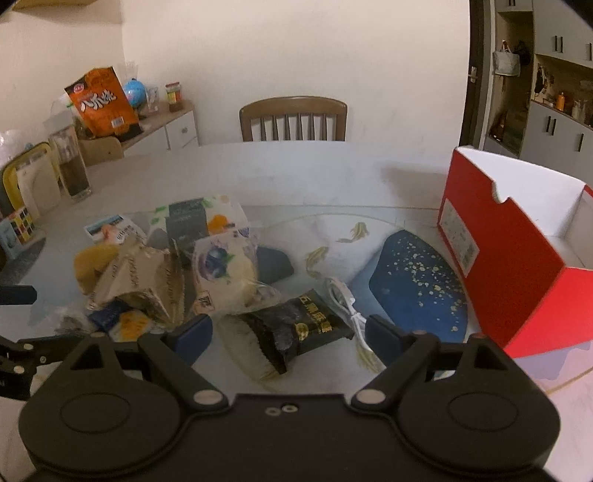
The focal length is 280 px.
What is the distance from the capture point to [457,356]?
77 millimetres

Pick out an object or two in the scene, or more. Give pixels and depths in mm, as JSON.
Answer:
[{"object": "black packet", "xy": [296, 326], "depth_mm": 189}, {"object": "red box", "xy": [519, 266], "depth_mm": 156}]

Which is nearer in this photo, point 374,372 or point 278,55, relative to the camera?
point 374,372

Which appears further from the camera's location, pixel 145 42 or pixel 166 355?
pixel 145 42

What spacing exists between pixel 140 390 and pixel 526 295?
22.5 cm

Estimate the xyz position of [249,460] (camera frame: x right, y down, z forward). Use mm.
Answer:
(-7, 37, 39)

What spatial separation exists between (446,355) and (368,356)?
0.13 m

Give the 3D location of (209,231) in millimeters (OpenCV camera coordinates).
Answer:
(-83, -22, 274)

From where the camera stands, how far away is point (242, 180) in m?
0.45

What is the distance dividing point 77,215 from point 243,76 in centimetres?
95.8

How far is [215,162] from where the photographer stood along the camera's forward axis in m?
0.53

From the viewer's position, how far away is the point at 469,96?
2.17m

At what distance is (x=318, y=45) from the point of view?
92.2 centimetres

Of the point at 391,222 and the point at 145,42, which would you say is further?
the point at 145,42

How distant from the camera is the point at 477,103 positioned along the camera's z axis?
85.99 inches

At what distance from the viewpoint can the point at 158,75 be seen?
3.299 feet

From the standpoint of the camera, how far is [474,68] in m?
1.95

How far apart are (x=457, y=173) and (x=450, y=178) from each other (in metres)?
0.02
